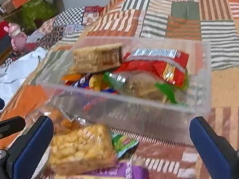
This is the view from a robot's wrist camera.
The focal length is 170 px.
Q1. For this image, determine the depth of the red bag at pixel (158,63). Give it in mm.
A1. 240

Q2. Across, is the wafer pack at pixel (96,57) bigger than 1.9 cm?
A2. yep

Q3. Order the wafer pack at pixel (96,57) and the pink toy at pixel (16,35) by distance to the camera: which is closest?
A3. wafer pack

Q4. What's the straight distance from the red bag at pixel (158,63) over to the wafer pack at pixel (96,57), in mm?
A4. 90

